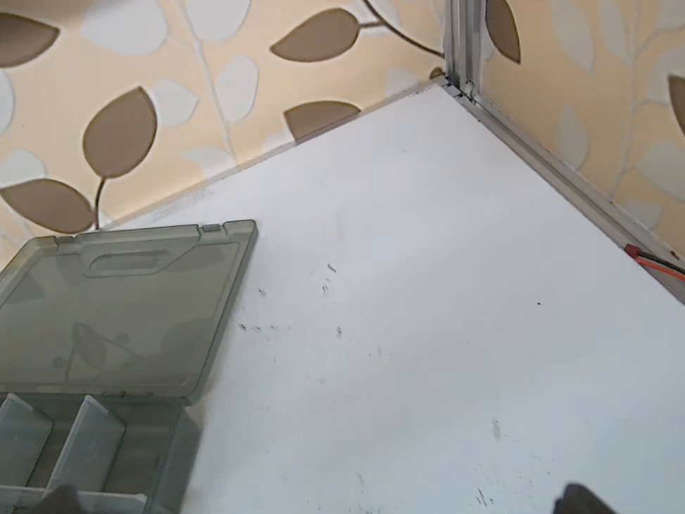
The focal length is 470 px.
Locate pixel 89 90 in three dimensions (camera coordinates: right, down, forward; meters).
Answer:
(-0.274, -0.169, 0.494)

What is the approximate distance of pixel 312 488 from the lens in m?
0.339

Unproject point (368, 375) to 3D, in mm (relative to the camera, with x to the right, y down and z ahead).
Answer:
(20, 88, 383)

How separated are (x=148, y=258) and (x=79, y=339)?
0.103 metres

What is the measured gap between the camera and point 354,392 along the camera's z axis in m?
0.376

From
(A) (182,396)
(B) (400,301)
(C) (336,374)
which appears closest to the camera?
(A) (182,396)

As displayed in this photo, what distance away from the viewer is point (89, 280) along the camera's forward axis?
50.8cm

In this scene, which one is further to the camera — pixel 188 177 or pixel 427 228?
pixel 188 177

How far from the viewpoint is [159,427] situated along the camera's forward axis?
38.5 cm

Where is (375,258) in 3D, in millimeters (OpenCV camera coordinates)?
(31, 0, 456)

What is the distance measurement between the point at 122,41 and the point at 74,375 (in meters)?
0.318

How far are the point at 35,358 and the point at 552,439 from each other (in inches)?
17.83

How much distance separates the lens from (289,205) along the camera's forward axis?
52.6cm

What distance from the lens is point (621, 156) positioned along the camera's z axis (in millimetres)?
473

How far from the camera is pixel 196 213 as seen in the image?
1.808 ft

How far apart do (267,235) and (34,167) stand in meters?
0.282

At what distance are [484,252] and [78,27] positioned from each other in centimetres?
44.5

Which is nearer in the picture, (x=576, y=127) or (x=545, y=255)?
(x=545, y=255)

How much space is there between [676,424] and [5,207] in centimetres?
66.8

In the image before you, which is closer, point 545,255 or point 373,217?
point 545,255

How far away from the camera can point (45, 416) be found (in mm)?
396

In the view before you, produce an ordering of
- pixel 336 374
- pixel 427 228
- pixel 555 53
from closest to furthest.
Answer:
pixel 336 374 < pixel 427 228 < pixel 555 53

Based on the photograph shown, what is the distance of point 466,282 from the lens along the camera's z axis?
418mm
